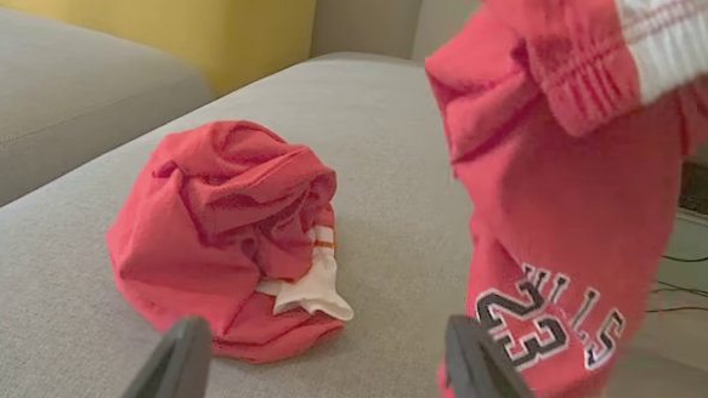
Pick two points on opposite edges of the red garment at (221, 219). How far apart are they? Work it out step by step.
Physical size ≈ 13.8 cm
Opposite edges: (217, 123), (228, 355)
Size in the image = √((228 - 217)² + (355 - 123)²) = 232 px
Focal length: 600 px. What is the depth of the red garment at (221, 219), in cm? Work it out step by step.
Distance = focal length × physical size / size in the image = 600 × 13.8 / 232 = 35.7 cm
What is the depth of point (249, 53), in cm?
107.7
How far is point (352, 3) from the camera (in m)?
1.22
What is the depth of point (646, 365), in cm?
107.5
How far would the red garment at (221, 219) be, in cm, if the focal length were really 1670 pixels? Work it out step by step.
Distance = focal length × physical size / size in the image = 1670 × 13.8 / 232 = 99.3 cm
